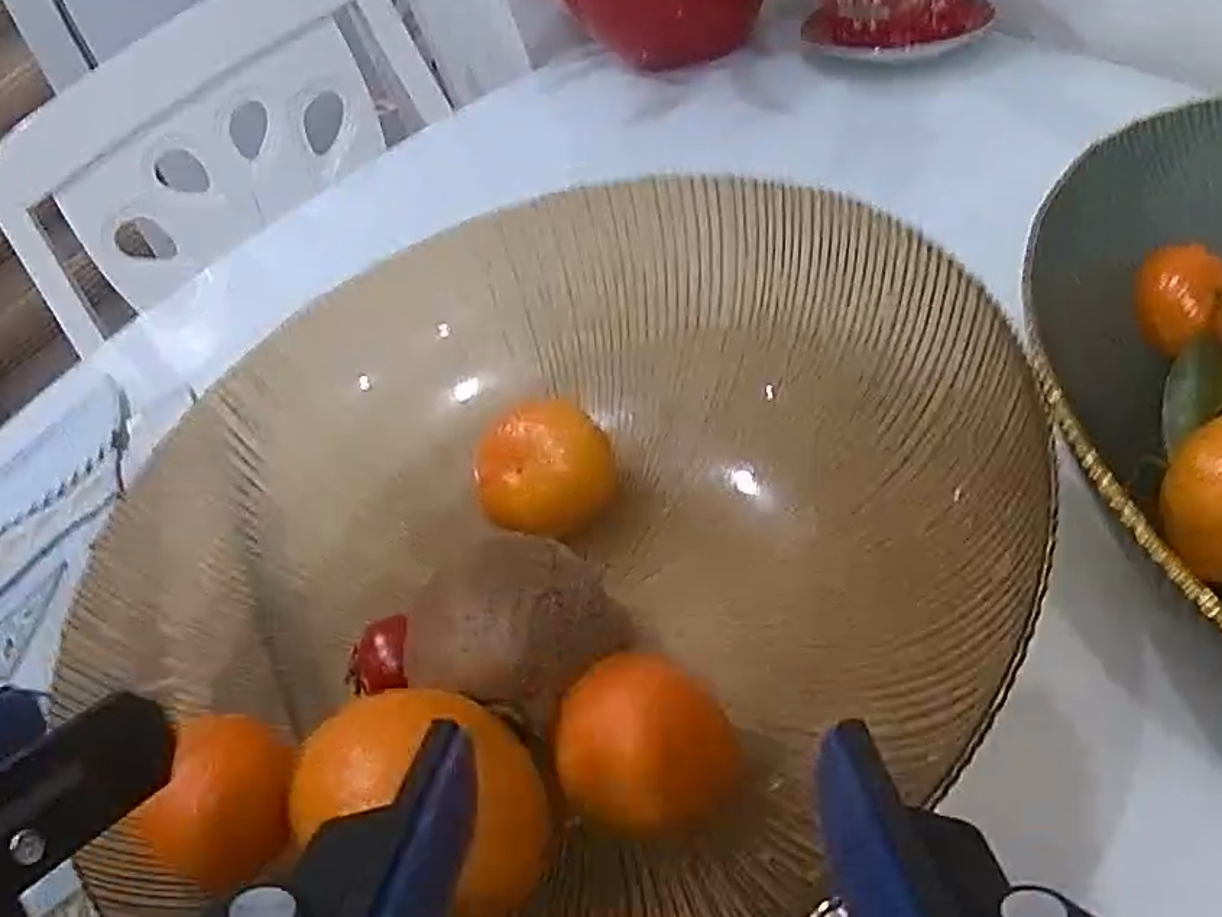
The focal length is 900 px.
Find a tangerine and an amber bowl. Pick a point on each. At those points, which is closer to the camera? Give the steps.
Tangerine: pixel (642, 751), depth ≈ 18.3 cm
Amber bowl: pixel (827, 528), depth ≈ 24.8 cm
Depths: 18.3 < 24.8
Closer: tangerine
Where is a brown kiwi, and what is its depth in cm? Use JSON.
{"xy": [514, 619], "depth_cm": 21.4}
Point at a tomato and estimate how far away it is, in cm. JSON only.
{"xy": [378, 660], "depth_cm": 23.9}
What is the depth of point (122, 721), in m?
0.129
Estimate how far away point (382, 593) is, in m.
0.288
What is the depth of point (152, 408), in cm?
44.2
